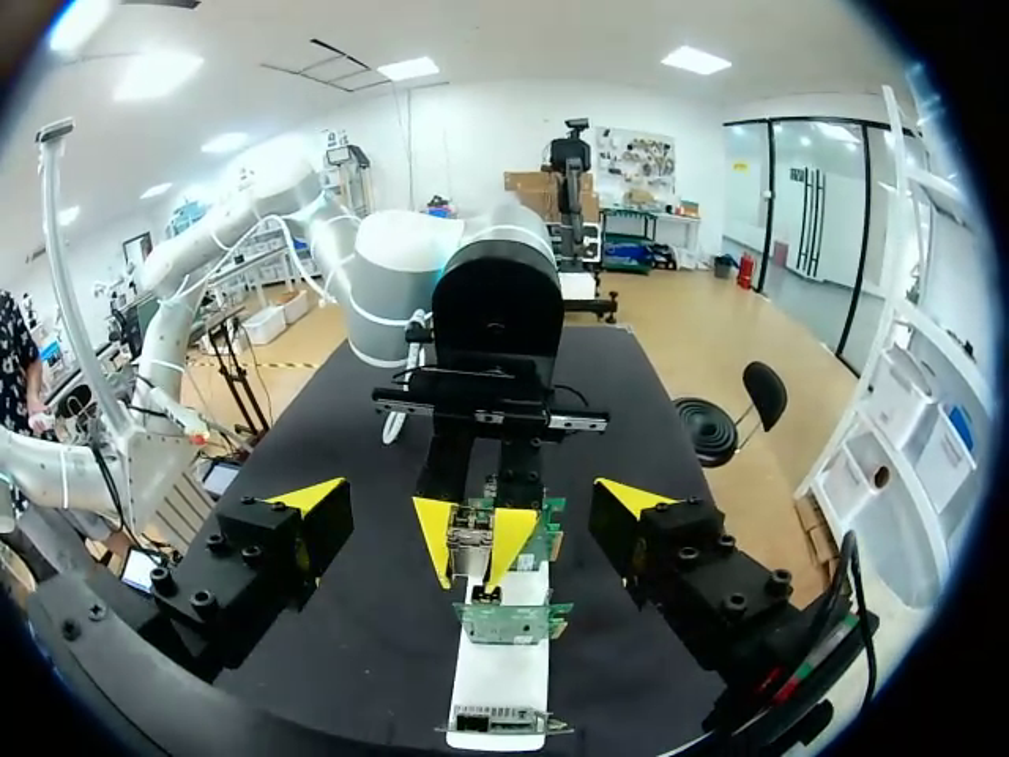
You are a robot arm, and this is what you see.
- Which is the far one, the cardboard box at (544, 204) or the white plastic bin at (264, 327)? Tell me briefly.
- The farther one is the cardboard box.
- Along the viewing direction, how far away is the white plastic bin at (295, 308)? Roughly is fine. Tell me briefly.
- It's about 303 centimeters away.
